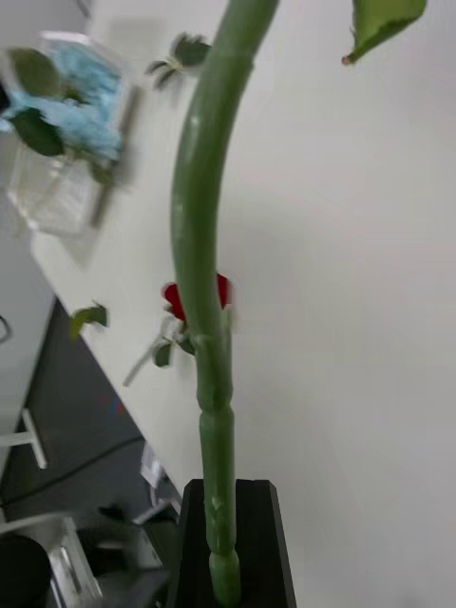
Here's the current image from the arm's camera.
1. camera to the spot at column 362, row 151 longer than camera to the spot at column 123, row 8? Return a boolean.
false
